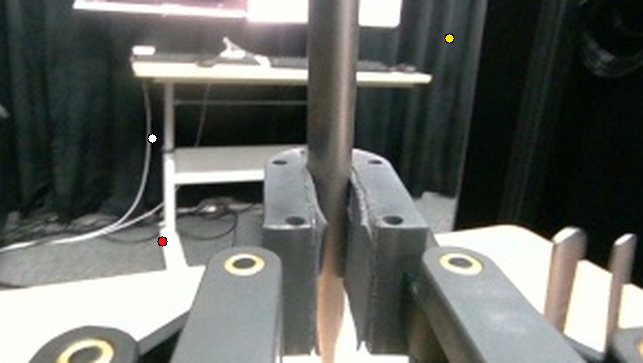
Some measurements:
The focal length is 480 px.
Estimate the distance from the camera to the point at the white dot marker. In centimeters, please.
192.8
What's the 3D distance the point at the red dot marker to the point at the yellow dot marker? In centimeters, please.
164.8
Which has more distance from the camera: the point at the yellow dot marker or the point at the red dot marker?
point at the yellow dot marker
